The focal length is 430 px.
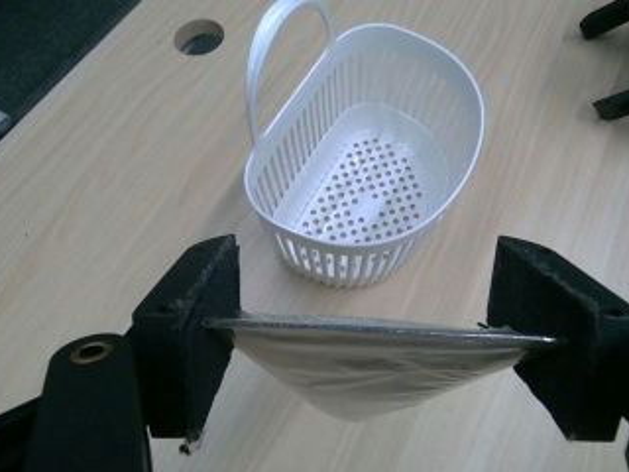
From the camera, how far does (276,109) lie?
38.1 centimetres

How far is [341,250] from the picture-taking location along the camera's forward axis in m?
0.226

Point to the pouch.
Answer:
(364, 378)

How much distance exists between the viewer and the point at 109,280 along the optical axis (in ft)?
1.069

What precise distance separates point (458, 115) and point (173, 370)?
10.24 inches

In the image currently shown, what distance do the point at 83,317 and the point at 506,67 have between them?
1.364 ft

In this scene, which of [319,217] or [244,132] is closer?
[319,217]

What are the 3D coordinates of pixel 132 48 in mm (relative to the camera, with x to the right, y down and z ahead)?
(-176, -182, 418)

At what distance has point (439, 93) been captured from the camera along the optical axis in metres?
0.290

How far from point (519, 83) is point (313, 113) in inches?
8.55

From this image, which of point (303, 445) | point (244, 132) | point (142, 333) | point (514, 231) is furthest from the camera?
point (244, 132)

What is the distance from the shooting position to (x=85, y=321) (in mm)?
314

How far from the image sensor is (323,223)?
33.0 cm

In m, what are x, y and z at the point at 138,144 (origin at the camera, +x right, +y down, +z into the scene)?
(-0.152, -0.079, 0.373)

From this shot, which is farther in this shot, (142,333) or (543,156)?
(543,156)

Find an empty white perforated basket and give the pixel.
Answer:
[344, 260]

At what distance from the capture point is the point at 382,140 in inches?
14.08

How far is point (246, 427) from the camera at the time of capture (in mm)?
280

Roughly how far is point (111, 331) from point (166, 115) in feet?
0.630
